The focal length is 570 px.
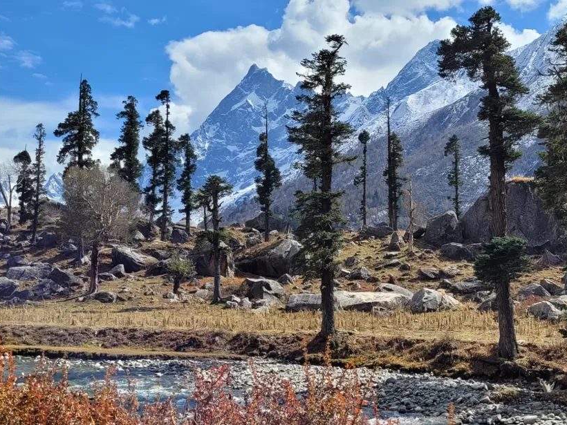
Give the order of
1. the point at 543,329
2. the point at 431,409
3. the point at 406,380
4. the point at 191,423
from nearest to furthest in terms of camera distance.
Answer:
the point at 191,423
the point at 431,409
the point at 406,380
the point at 543,329

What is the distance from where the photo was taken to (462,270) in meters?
48.4

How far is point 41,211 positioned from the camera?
262 feet

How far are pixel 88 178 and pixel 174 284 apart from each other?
18182 millimetres

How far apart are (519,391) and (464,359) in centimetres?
389

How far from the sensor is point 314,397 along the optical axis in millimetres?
5828

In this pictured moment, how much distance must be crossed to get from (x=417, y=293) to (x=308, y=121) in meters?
14.3

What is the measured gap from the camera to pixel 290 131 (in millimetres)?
28012

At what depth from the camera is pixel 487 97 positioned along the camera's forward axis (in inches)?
883

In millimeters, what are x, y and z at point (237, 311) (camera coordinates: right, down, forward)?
(-2840, 6249, 36688)

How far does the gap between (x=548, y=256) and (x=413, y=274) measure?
12.3 m

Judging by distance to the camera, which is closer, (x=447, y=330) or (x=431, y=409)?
(x=431, y=409)

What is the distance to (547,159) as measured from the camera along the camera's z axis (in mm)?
18585

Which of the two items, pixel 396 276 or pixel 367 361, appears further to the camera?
pixel 396 276

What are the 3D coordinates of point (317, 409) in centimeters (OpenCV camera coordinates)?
(34, 197, 571)

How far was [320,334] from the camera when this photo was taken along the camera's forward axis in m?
25.7

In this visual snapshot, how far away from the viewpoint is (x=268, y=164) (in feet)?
245

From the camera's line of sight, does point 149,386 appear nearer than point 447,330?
Yes

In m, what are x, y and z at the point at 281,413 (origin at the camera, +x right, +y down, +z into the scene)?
(-0.02, 2.01, 5.76)

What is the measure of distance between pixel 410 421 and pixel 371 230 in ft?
180

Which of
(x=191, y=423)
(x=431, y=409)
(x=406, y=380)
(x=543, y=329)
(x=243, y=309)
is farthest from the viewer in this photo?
(x=243, y=309)

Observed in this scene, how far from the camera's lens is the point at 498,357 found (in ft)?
67.9

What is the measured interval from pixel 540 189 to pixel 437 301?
17.6 metres
